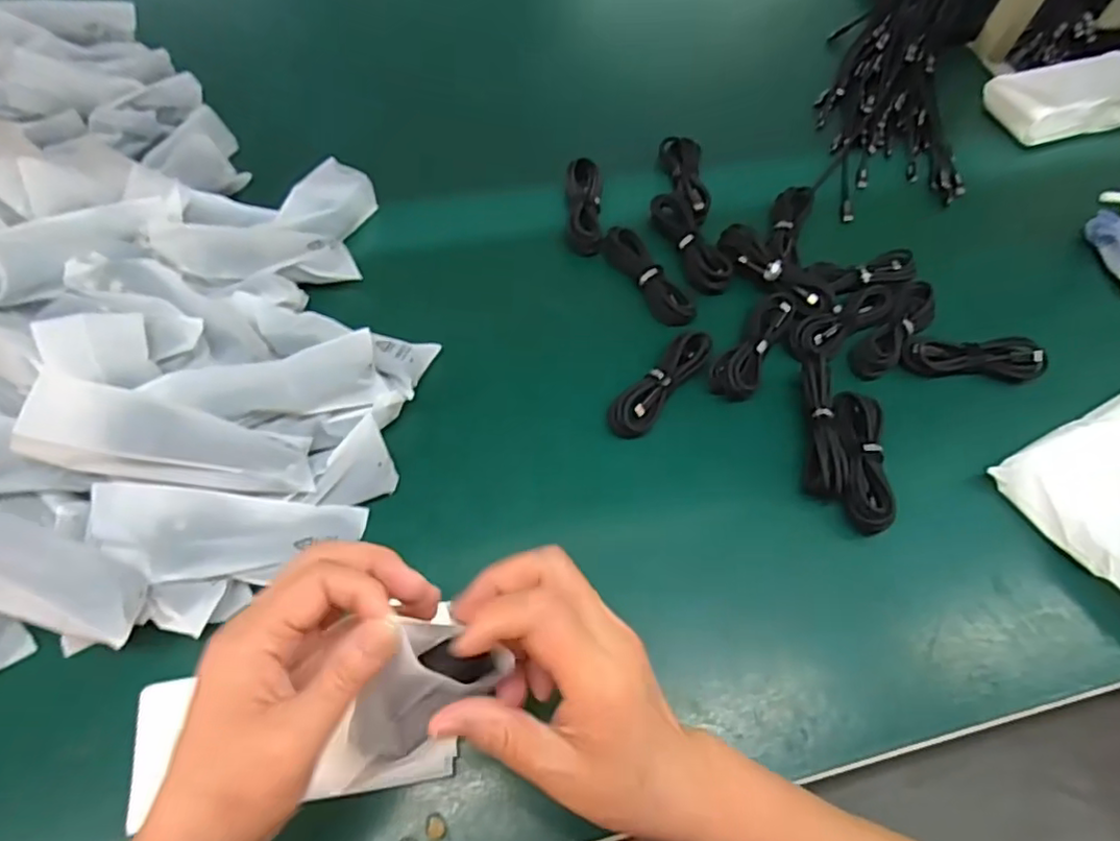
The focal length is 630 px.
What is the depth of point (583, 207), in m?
0.572
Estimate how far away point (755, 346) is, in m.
0.502
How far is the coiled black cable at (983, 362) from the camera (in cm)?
51.5
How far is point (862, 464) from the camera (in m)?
0.456
